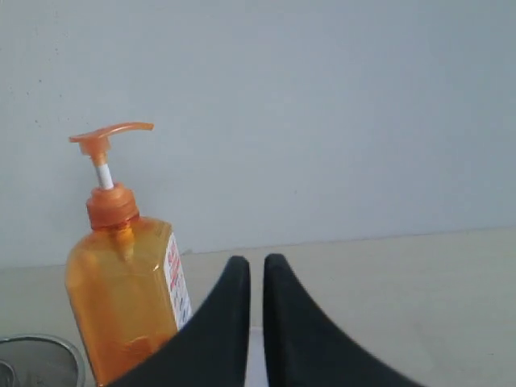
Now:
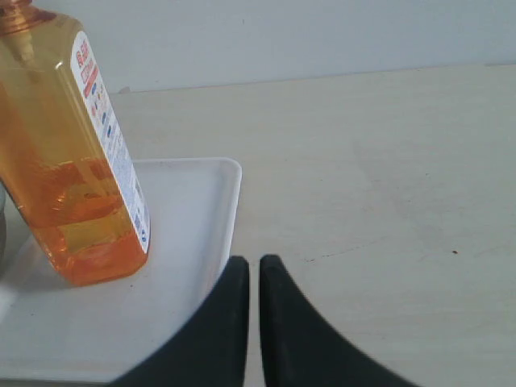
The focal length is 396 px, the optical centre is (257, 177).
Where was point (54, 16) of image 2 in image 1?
[153, 225]
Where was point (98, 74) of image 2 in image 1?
[180, 264]
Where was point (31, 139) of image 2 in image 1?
[124, 329]
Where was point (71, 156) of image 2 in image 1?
[153, 341]
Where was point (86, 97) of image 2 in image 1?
[171, 289]
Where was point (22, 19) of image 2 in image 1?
[130, 231]
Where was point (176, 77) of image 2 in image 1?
[234, 240]
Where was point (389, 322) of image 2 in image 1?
out of view
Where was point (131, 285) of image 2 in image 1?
out of view
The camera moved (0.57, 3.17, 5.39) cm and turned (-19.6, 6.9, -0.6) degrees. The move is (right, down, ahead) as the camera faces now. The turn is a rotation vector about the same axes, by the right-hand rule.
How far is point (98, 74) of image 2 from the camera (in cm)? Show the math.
Match in image 1: (180, 264)
Lens distortion: small
Without the rotation = (180, 264) rotated by (19.6, -6.9, 0.6) degrees = (130, 126)
Disparity in y = 126 - 74 = 52 px
Pixels from centre = 126 - 177 = -51 px
Depth = (focal length × move down - pixels from centre × move ahead) / disparity = (396 × 3.17 - (-51) × 5.39) / 52 = (1255.32 - (-274.89)) / 52 = 1530.21 / 52 = 29.4 cm
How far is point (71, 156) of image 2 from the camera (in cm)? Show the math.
Match in image 1: (153, 341)
Lens distortion: small
Without the rotation = (153, 341) rotated by (19.6, -6.9, 0.6) degrees = (109, 199)
Disparity in y = 199 - 156 = 43 px
Pixels from centre = 199 - 177 = 22 px
Depth = (focal length × move down - pixels from centre × move ahead) / disparity = (396 × 3.17 - 22 × 5.39) / 43 = (1255.32 - 118.58) / 43 = 1136.74 / 43 = 26.4 cm
